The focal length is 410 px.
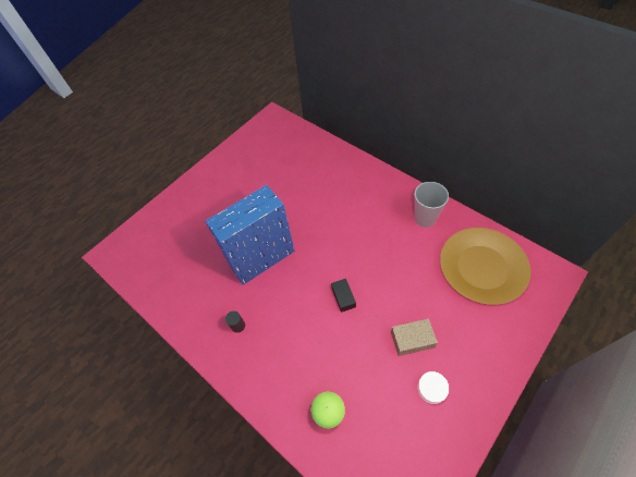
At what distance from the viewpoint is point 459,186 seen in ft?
3.977

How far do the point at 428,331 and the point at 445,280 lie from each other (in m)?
0.150

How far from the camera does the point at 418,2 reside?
885 mm

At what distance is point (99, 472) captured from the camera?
139.1cm

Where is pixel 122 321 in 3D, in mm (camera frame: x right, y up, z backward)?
(-799, -340, -1669)

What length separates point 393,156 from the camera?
1312mm

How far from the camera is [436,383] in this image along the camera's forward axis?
0.798 metres

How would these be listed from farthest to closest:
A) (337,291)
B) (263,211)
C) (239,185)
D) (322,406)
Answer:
1. (239,185)
2. (337,291)
3. (263,211)
4. (322,406)

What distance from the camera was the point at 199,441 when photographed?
4.655 feet

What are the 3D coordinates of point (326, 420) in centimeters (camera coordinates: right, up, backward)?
(1.5, -33.3, -75.1)

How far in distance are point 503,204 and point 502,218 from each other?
0.059 metres

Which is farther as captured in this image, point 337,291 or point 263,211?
point 337,291

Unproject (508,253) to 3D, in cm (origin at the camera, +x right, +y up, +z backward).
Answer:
(44.0, -3.4, -94.8)

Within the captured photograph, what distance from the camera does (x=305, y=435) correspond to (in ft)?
2.584

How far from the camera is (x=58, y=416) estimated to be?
1.493m

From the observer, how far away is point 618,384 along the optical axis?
877 millimetres

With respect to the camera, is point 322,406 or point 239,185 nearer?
point 322,406

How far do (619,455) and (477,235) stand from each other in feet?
1.581

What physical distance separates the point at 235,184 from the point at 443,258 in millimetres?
581

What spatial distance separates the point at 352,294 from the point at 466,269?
27.3cm

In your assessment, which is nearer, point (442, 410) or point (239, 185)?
point (442, 410)

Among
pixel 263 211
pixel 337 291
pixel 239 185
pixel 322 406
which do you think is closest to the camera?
pixel 322 406

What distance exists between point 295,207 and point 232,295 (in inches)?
11.11
